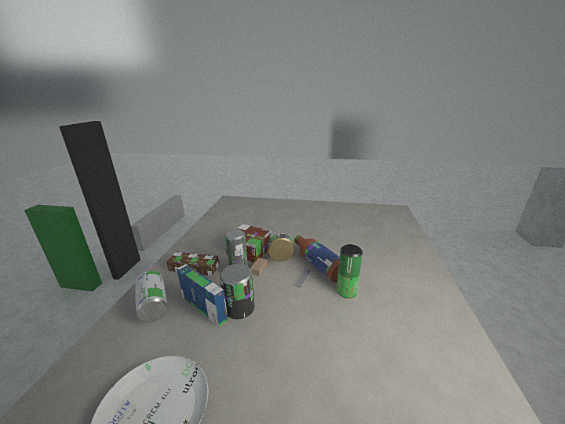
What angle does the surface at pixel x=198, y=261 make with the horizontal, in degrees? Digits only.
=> 2
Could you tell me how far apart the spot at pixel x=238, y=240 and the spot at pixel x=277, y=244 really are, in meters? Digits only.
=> 0.139
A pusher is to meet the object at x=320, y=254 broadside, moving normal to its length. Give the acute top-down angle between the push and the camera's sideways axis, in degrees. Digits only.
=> 31
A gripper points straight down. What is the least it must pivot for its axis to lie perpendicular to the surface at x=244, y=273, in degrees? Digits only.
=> 1
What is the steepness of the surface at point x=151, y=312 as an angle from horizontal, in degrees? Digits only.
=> 90
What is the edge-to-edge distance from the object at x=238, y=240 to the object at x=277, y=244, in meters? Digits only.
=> 0.069
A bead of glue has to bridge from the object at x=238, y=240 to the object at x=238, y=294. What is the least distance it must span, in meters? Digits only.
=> 0.075
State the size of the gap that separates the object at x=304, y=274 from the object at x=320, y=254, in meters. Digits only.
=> 0.017
